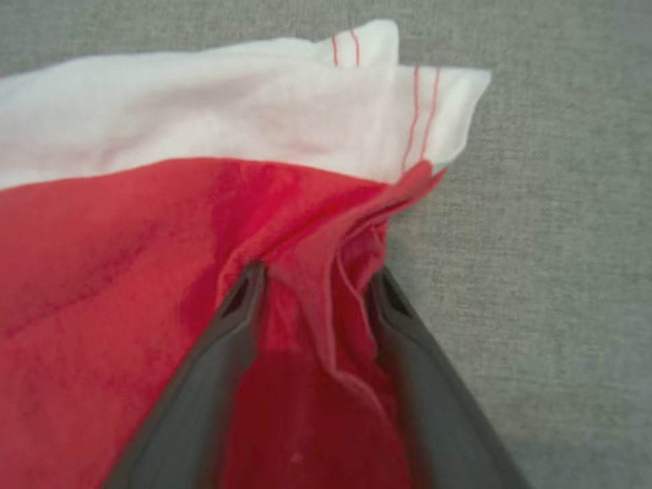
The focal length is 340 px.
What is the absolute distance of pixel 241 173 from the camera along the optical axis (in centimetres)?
9.8

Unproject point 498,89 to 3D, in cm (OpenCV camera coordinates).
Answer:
(5.3, -4.7, 10.4)

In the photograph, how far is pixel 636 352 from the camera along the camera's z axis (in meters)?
0.100

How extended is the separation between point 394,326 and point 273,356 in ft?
0.115

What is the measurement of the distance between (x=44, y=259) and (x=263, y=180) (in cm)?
7.0

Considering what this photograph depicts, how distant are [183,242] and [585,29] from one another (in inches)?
5.59

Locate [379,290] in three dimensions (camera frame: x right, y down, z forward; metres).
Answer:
(0.014, 0.012, 0.089)

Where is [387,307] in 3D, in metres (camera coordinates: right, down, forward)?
(0.015, 0.016, 0.086)

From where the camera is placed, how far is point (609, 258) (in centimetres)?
10.1

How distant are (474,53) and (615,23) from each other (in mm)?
49

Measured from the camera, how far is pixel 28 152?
0.305ft

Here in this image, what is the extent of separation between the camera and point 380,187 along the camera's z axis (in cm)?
9.7

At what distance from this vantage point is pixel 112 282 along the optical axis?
0.313ft

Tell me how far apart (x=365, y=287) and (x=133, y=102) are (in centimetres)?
8.5

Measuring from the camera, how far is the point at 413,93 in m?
0.098

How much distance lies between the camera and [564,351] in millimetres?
99

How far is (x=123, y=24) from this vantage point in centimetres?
10.5
